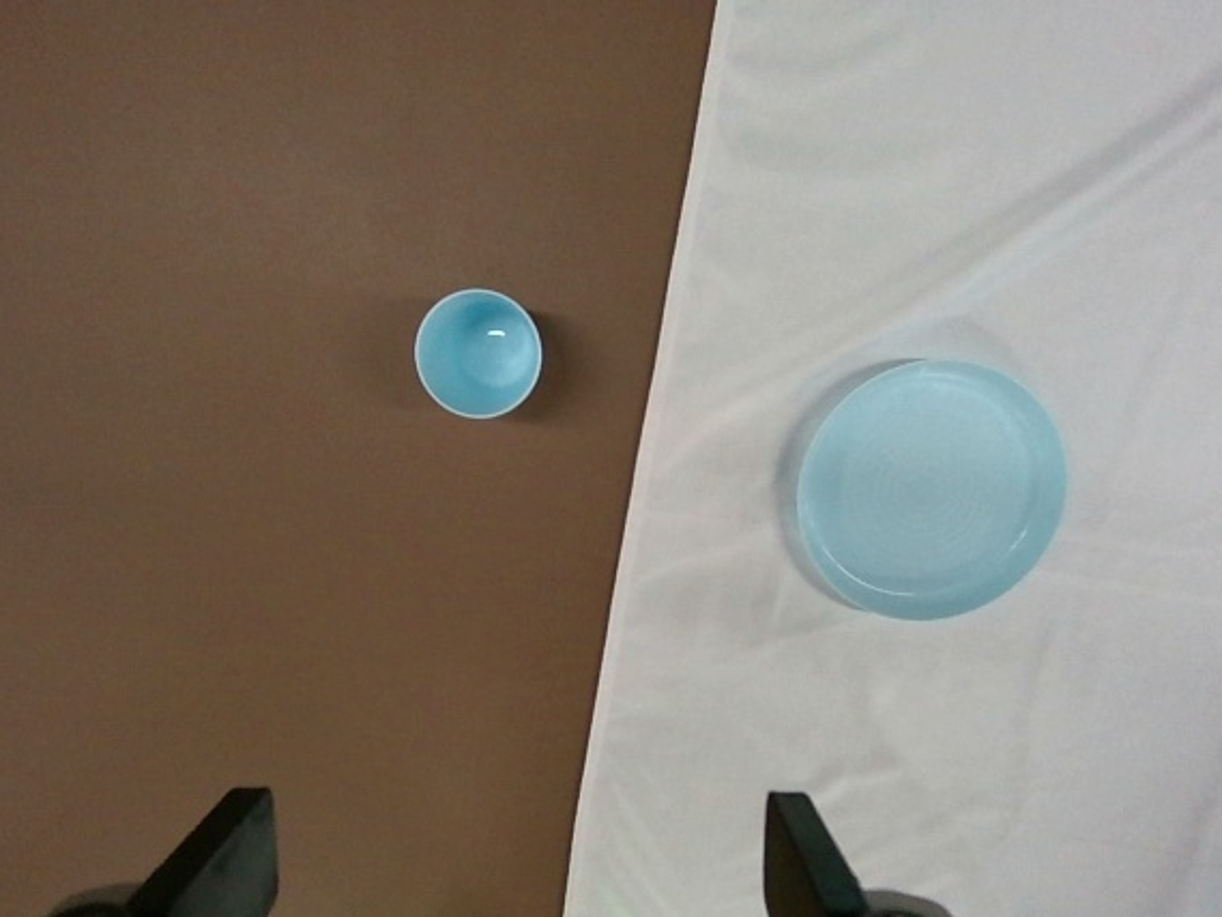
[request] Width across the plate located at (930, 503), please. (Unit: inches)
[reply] Close to 7.3 in.
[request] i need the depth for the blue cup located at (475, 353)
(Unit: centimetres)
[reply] It's roughly 57.0 cm from the lens.
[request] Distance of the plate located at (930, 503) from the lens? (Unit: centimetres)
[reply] Around 58.8 cm.
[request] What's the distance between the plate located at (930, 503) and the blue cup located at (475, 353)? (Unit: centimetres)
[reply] Best guess: 33.7 cm.
